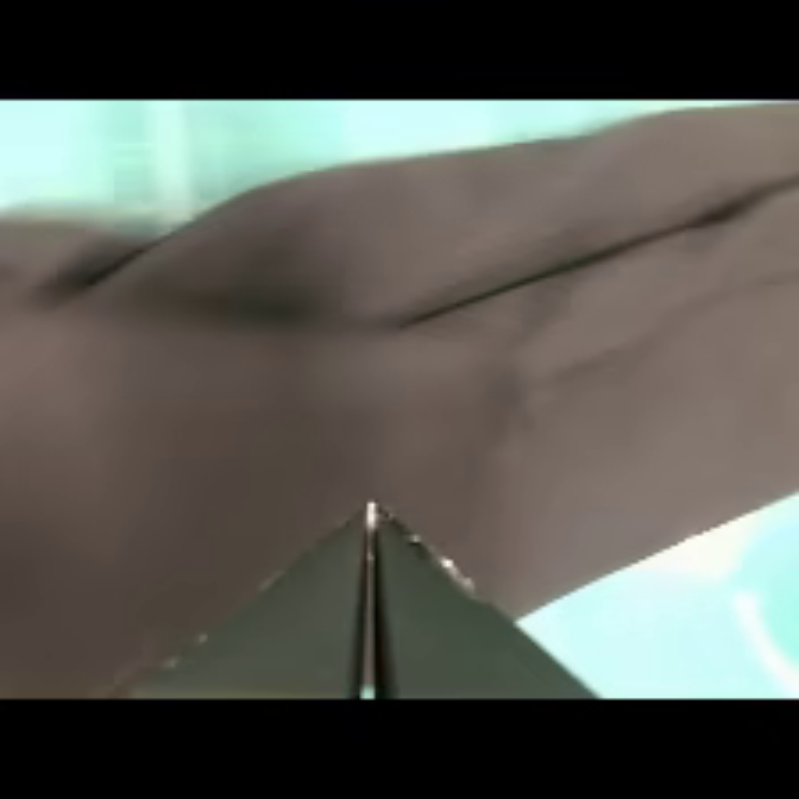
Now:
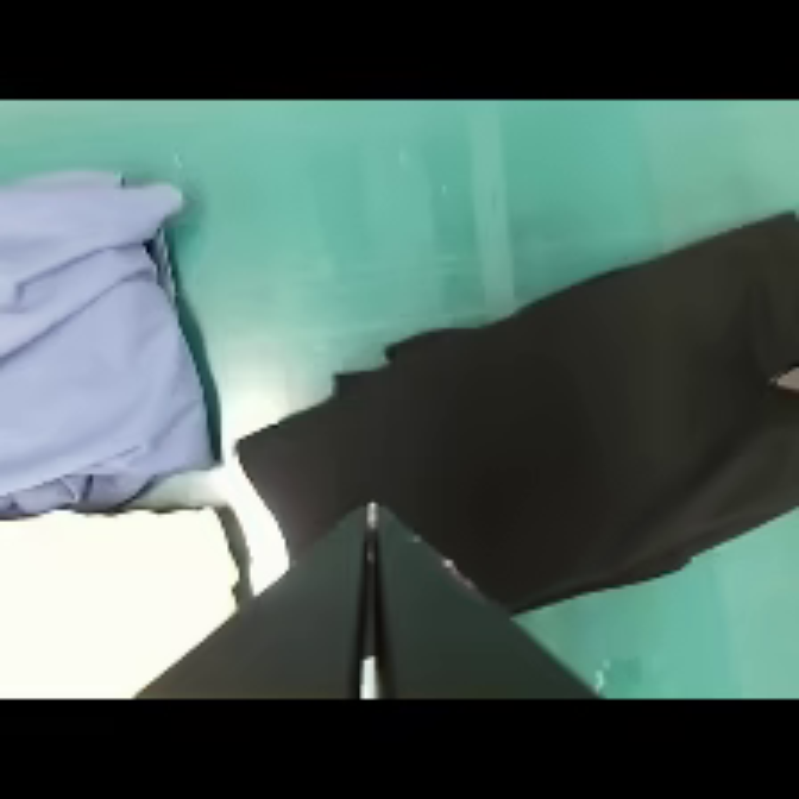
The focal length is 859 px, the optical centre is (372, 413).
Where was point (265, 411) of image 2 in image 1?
out of view
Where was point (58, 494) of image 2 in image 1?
out of view
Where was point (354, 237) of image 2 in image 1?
out of view
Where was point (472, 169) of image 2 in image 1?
out of view
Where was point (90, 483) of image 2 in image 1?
out of view
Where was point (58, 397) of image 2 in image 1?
out of view
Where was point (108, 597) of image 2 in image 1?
out of view
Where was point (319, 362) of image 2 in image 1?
out of view
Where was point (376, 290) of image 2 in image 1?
out of view
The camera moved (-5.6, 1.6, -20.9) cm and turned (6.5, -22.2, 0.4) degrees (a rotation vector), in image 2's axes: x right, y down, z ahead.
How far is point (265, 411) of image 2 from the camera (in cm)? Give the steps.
Match in image 1: out of view, so can't triangulate
Estimated depth ≈ 45.9 cm
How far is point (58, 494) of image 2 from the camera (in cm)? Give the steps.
Match in image 1: out of view, so can't triangulate
Estimated depth ≈ 43.5 cm
